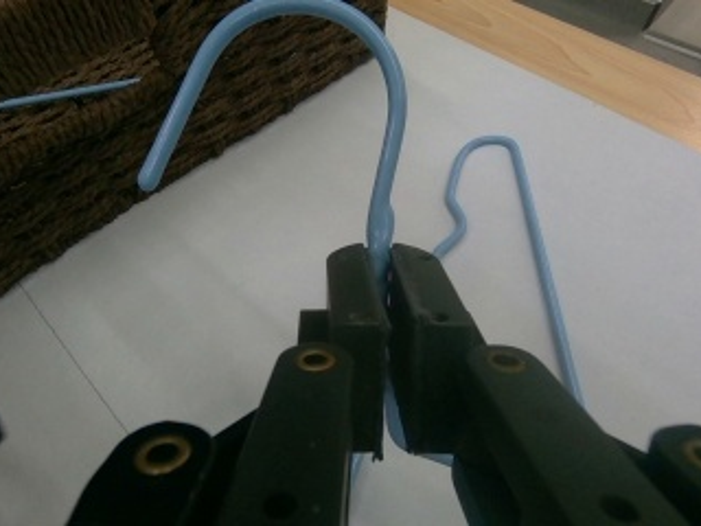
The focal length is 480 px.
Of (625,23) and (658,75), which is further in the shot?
(625,23)

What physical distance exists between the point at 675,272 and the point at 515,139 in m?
0.104

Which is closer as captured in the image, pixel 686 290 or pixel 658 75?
pixel 686 290

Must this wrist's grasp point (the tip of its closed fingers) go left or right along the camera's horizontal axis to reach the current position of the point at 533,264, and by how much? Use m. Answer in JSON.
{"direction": "right", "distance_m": 0.080}

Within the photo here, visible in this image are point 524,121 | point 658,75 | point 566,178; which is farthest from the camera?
point 658,75

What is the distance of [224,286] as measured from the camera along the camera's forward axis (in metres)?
0.219

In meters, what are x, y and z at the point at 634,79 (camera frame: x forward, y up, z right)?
(0.326, 0.124, 0.192)

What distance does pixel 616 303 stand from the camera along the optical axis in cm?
21.4

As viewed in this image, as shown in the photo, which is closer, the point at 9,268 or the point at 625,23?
the point at 9,268

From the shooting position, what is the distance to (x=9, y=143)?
0.578 ft

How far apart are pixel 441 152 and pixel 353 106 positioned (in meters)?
0.061

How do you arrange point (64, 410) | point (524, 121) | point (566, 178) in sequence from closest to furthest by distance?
point (64, 410), point (566, 178), point (524, 121)

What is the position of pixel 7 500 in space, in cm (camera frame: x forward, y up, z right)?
(17.1, -8.8, -12.7)

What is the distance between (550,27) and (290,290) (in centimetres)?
29.4

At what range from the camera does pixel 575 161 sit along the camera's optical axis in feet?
0.850

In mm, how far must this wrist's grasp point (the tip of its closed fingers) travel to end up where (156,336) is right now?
132

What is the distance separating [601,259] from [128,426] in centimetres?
22.0

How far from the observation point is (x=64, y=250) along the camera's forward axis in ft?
0.743

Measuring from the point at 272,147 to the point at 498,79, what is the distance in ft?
0.479

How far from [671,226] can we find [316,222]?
173mm

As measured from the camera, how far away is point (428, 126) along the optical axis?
0.274 meters

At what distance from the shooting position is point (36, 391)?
0.630ft

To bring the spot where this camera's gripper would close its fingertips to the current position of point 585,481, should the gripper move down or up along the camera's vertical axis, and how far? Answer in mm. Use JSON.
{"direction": "down", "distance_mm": 16}

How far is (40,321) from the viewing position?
0.686ft

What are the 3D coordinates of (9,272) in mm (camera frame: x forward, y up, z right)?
(210, -4, -155)

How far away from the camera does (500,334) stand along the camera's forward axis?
0.206m

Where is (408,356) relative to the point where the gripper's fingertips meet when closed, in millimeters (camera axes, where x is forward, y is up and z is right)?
(-33, -9, 5)
